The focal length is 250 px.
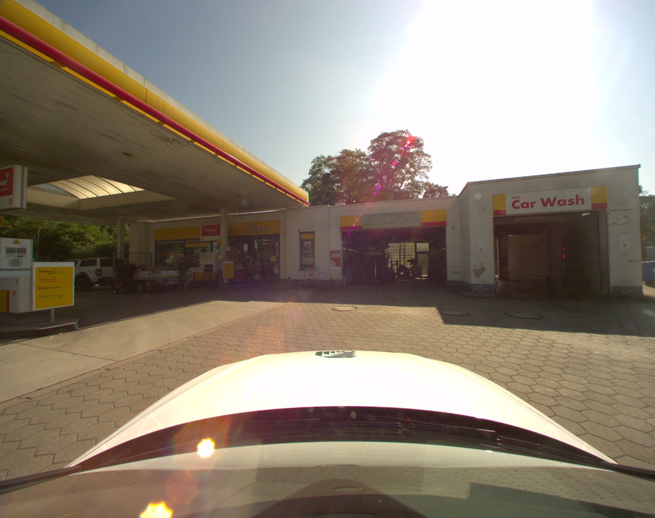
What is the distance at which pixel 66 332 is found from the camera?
17.5ft

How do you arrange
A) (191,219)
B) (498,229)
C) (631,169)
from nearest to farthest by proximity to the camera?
(631,169) → (498,229) → (191,219)

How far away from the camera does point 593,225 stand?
1000 cm

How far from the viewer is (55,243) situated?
21.5m

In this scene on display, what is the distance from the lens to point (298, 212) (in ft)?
46.8

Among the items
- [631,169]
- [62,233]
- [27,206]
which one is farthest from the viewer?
[62,233]

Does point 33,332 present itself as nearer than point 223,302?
Yes

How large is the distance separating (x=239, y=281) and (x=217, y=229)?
11.2 ft

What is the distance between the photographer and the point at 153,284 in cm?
1183

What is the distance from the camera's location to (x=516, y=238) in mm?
17148

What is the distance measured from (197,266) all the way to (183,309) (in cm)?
1018

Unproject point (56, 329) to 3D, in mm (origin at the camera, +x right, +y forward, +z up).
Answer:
(-5881, 5226, -1514)

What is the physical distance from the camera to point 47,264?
532cm

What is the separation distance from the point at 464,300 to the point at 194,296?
10827mm

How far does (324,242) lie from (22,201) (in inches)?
415

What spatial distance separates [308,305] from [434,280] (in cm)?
1219

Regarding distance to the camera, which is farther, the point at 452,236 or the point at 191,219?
the point at 191,219

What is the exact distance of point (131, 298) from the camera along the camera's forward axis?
33.9ft

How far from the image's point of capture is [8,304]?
5575 millimetres

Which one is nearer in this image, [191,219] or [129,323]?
[129,323]

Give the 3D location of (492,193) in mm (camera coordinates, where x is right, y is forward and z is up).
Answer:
(6433, 9819, 2519)

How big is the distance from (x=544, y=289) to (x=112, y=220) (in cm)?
2685

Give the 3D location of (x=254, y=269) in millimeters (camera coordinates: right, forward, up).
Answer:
(-4971, 15607, -744)
